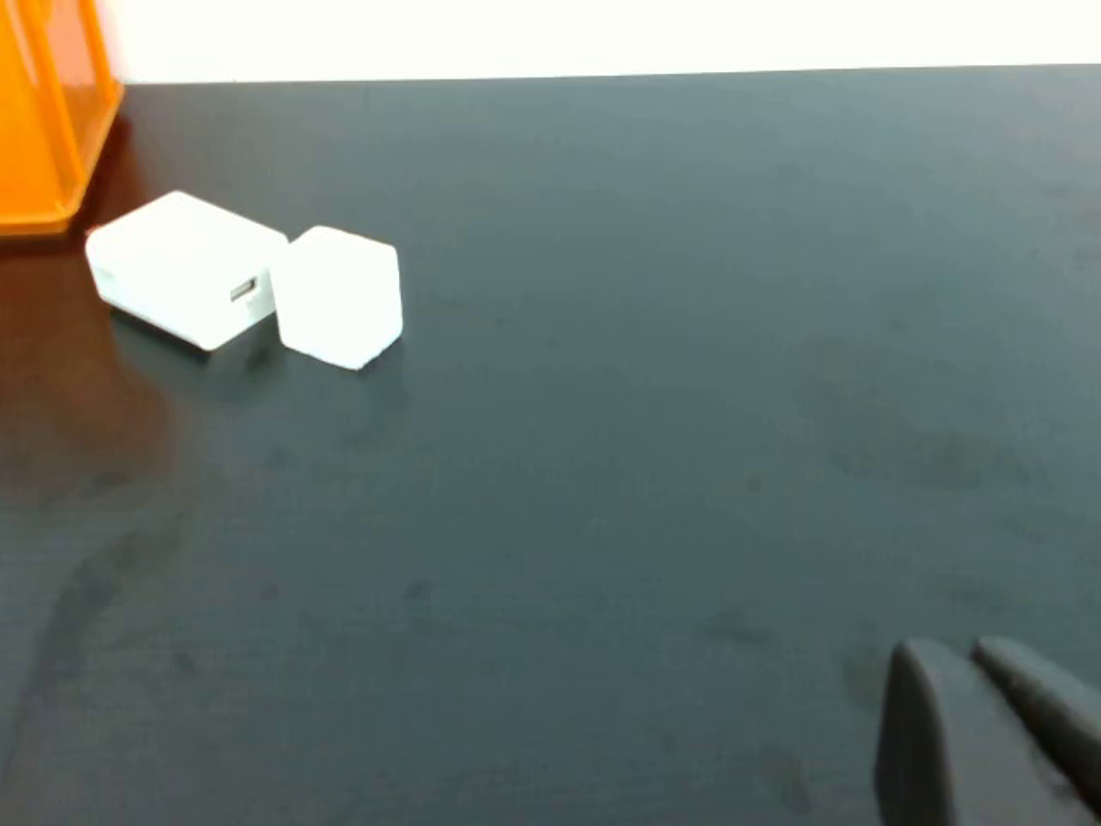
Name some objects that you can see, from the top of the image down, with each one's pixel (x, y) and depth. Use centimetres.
orange plastic bin: [61, 98], 39.7 cm
white usb power adapter: [191, 269], 34.5 cm

